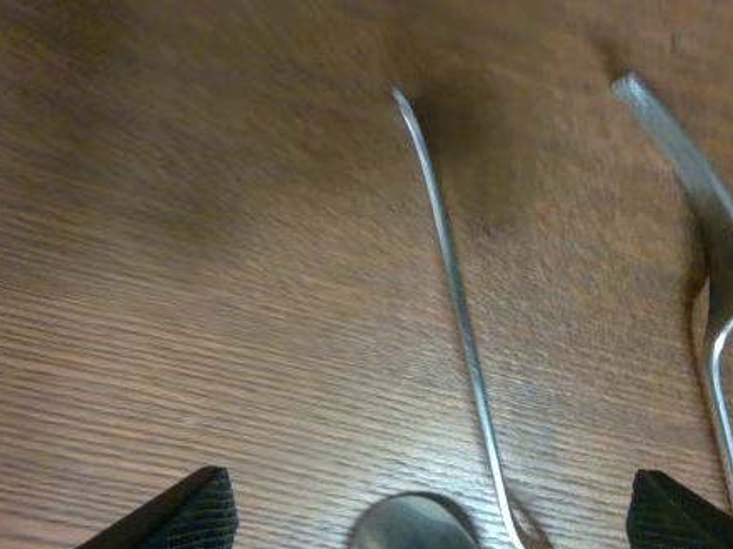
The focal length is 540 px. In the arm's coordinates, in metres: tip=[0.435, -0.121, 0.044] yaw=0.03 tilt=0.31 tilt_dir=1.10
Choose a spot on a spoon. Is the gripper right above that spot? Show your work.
Spoon: pixel (727, 238)
Spot straight below the gripper: (394, 394)
Error right in the picture ≈ 0.092 m
Error up in the picture ≈ 0.042 m
Picture right, in the arm's axes = (cos(yaw), sin(yaw)) = (cos(0.03), sin(0.03)) = (1.000, 0.030)
Picture up, in the arm's axes = (-sin(yaw), cos(yaw)) = (-0.030, 1.000)
Move = error right × picture right + error up × picture up = 0.092 × (1.000, 0.030) + 0.042 × (-0.030, 1.000) = (0.091, 0.045) m
Goal = tip + move = (0.435, -0.121) + (0.091, 0.045) = (0.526, -0.076) m
Distance to move = √(0.091² + 0.045²) = 0.102 m
Lined up (within 0.02 m)? 0.102 ≥ 0.02, so no
